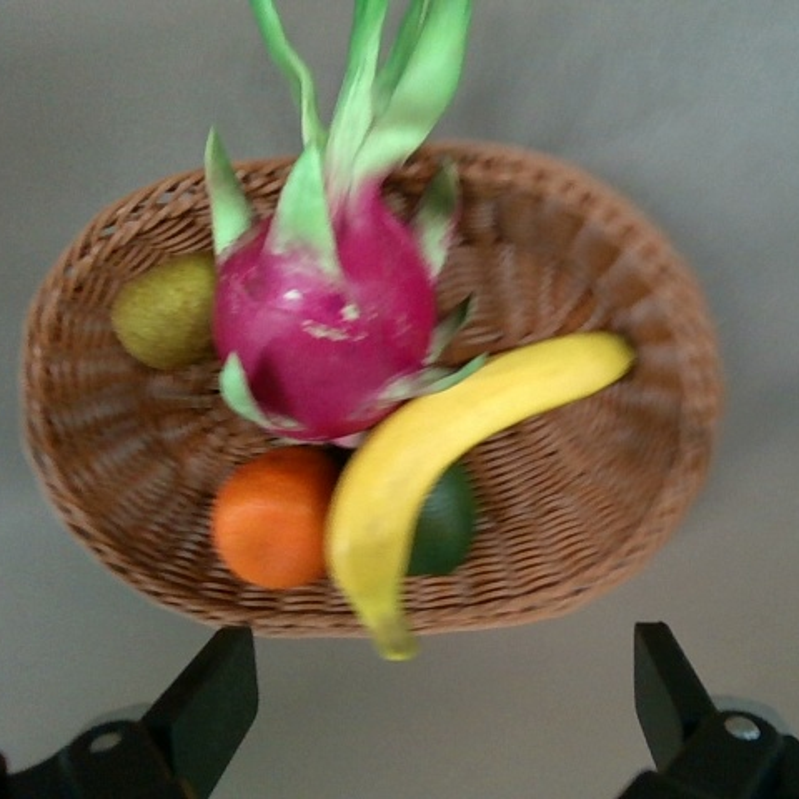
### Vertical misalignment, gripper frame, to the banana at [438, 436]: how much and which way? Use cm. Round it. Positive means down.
-3

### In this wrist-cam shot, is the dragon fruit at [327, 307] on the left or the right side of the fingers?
left

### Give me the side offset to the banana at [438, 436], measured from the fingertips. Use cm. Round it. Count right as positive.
-1

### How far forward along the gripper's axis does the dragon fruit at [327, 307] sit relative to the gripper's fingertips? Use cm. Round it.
9

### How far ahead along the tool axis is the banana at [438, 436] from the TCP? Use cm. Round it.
13

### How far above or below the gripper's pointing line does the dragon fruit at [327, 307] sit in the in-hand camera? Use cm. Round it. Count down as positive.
-9

